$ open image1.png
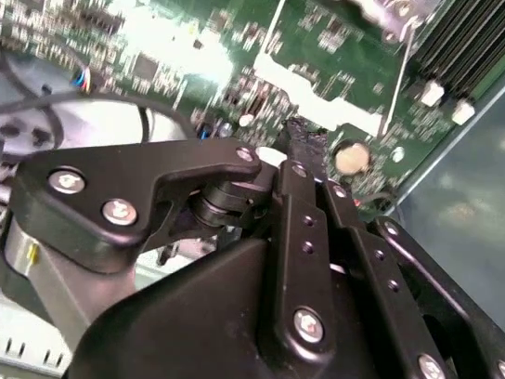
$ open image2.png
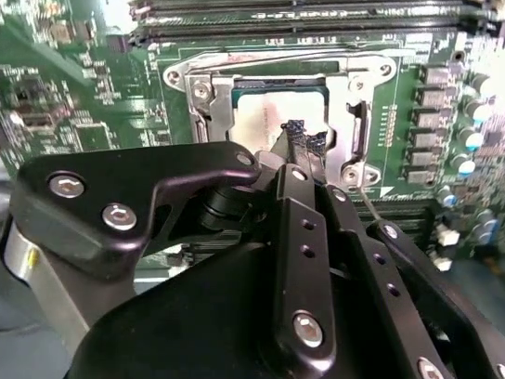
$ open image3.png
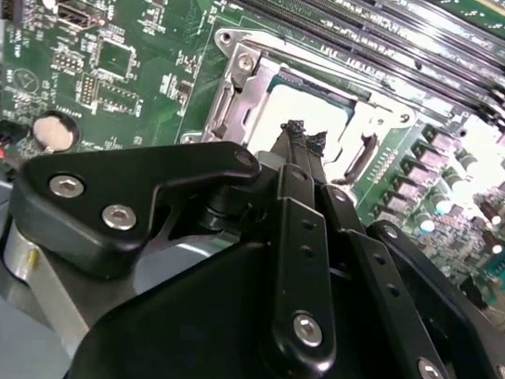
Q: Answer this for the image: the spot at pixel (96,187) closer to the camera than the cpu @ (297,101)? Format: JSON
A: {"value": true}
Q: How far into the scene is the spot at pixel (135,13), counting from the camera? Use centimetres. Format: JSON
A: {"value_cm": 16.2}
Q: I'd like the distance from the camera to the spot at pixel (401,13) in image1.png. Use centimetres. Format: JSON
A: {"value_cm": 16.3}
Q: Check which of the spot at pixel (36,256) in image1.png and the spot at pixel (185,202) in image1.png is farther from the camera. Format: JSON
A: {"value": "spot at pixel (185,202) in image1.png"}
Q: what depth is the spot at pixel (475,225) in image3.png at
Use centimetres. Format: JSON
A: {"value_cm": 20.9}
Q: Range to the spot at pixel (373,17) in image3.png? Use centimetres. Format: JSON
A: {"value_cm": 15.2}
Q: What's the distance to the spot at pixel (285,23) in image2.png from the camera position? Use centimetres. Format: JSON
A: {"value_cm": 14.8}
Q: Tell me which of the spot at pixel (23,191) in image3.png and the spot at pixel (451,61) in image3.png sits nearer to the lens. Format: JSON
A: {"value": "spot at pixel (23,191) in image3.png"}
